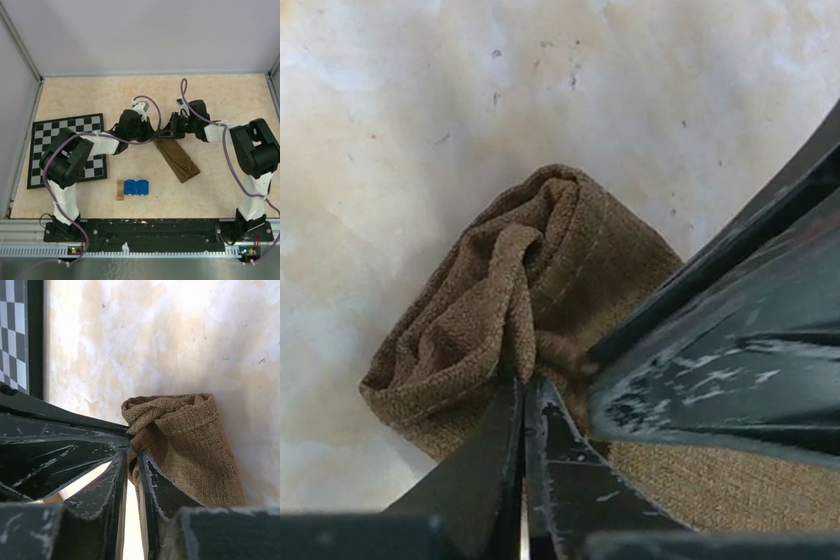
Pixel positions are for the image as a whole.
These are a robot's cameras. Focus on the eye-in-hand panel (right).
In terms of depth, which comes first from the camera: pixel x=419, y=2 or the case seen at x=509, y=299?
the case seen at x=509, y=299
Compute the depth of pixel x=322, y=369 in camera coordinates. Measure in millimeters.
about 156 mm
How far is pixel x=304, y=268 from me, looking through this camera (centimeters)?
about 15.6 cm
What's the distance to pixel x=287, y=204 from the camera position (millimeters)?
about 155 mm
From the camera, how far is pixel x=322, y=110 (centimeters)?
about 16.1 cm
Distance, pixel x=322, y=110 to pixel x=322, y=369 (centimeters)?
about 6.1 cm
